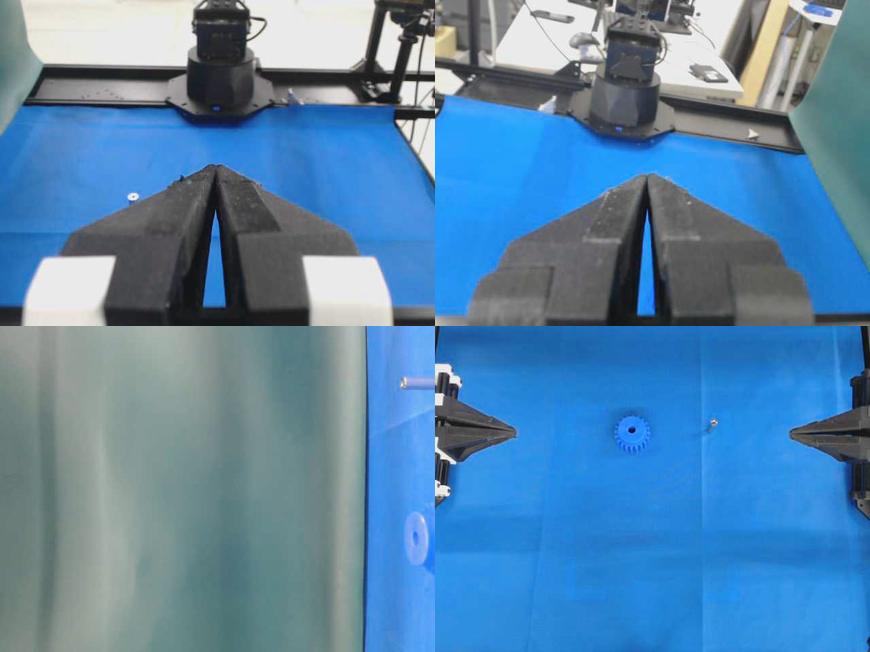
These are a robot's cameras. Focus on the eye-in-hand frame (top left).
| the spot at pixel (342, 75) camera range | 81.7 centimetres |
